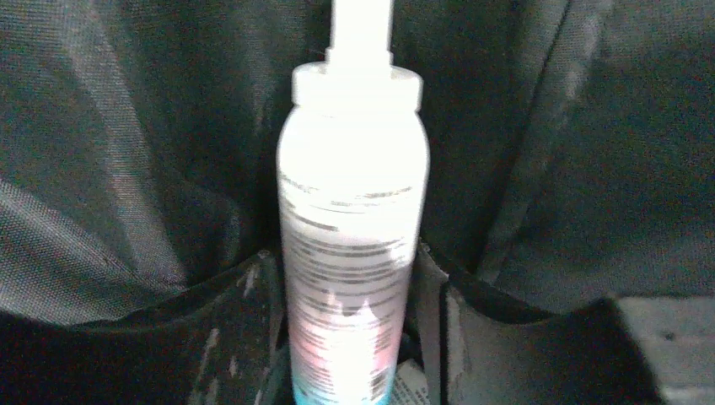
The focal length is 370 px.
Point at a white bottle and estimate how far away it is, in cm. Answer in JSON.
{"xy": [352, 194], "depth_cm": 8.9}
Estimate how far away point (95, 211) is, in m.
0.095
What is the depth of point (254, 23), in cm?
8.9
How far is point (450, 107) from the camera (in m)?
0.121
